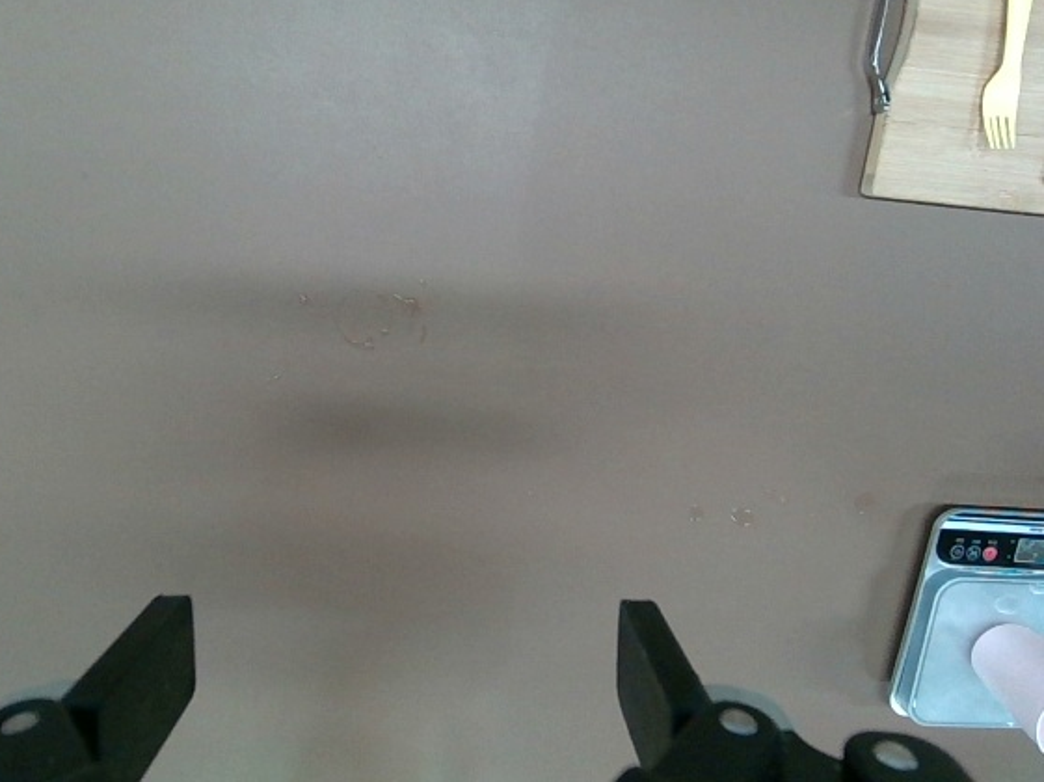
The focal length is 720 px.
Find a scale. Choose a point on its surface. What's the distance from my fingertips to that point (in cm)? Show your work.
Where the fingertips would meet: at (408, 616), depth ≈ 16.4 cm
Scale: at (979, 581), depth ≈ 60.1 cm
Ahead = object depth - fingertip depth = 60.1 - 16.4 = 43.7 cm
Right of the fingertips ≈ 45.3 cm
Down from the fingertips ≈ 13.8 cm
Distance = sqrt(ahead^2 + right^2 + down^2) = sqrt(43.7^2 + 45.3^2 + 13.8^2) = 64.4 cm
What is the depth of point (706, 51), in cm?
51.2
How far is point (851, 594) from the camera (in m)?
0.63
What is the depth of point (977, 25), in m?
0.51
